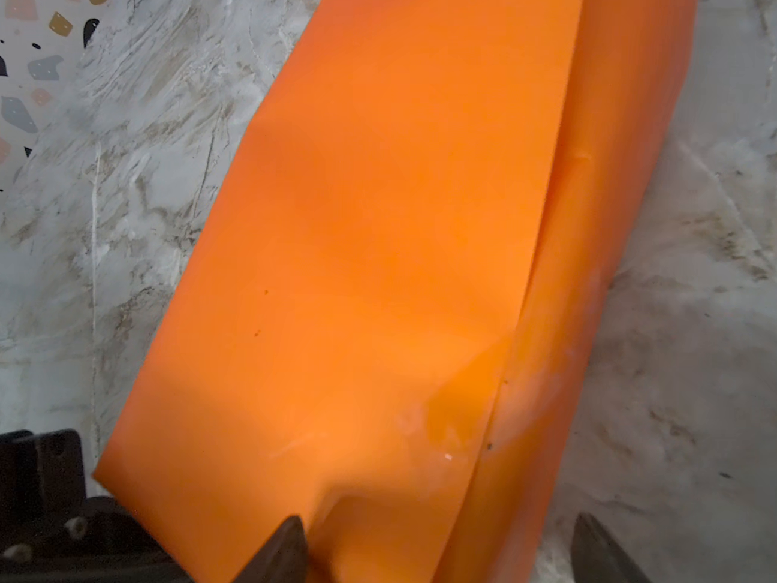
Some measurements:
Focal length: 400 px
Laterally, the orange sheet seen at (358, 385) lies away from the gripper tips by 2.1 centimeters to the left.
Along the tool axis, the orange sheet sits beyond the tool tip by 1.7 centimeters.
